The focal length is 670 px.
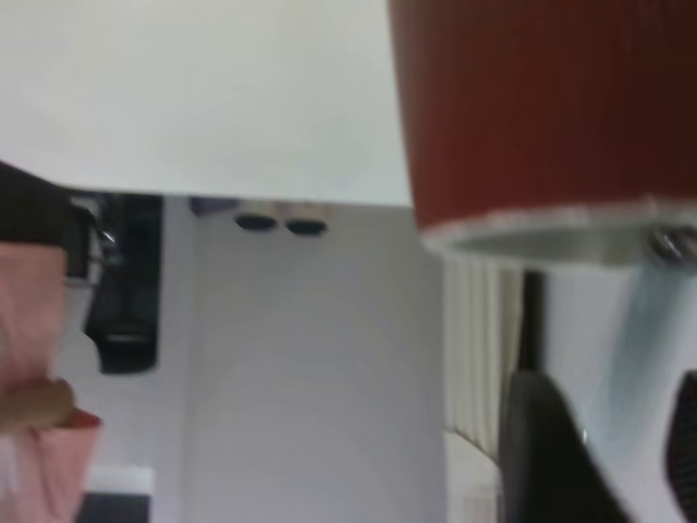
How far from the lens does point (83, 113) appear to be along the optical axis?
379mm

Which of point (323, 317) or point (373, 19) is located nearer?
point (373, 19)

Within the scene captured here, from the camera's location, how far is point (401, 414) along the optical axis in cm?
148.8

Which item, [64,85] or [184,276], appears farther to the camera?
[184,276]

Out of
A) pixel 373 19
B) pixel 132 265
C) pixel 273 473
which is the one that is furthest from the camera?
pixel 132 265

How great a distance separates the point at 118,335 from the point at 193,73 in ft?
7.691

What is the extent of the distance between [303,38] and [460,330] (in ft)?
3.548

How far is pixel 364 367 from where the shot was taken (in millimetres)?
1510

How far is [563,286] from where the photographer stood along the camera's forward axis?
3.671 ft

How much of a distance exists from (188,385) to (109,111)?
124.0 centimetres

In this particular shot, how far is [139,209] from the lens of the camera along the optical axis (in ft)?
8.128

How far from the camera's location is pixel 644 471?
32.27 inches

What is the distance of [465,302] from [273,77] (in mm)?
1025

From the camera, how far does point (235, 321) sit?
1550 millimetres

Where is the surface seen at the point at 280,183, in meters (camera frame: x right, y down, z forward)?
(-0.063, -0.072, 0.555)

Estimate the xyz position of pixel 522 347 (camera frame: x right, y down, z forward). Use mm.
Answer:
(313, 146, 1258)

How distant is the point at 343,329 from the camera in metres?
1.527

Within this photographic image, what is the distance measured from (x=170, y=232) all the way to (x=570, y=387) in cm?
98.2

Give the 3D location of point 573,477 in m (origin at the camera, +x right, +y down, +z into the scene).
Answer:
(0.028, 0.027, 0.088)

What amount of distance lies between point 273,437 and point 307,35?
134.2 centimetres

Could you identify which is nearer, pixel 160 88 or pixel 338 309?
pixel 160 88

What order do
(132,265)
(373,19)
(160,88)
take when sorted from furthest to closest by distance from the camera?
1. (132,265)
2. (160,88)
3. (373,19)

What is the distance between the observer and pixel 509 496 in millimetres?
87
